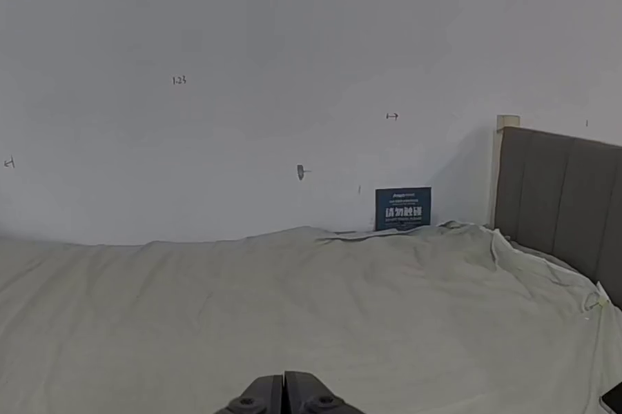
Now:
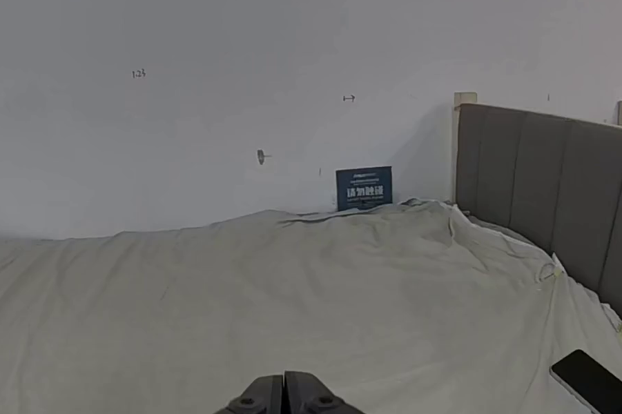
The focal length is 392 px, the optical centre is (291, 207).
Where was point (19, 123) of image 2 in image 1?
[52, 124]
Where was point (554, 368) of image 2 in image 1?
[604, 398]
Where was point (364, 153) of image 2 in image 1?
[404, 173]
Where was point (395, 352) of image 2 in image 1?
[448, 379]
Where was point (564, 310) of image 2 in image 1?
[612, 340]
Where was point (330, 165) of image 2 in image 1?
[370, 183]
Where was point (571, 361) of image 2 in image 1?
[620, 392]
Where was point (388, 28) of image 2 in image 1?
[433, 47]
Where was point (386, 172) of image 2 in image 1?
[426, 193]
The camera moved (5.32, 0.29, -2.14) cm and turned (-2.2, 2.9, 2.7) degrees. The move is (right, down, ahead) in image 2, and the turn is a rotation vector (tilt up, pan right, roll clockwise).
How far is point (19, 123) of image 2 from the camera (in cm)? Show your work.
Same point in image 1: (52, 124)
Lens distortion: too large to triangulate
Estimated depth ~ 104.6 cm
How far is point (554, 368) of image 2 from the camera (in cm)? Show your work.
Same point in image 1: (604, 398)
Lens distortion: too large to triangulate
Estimated depth ~ 42.1 cm
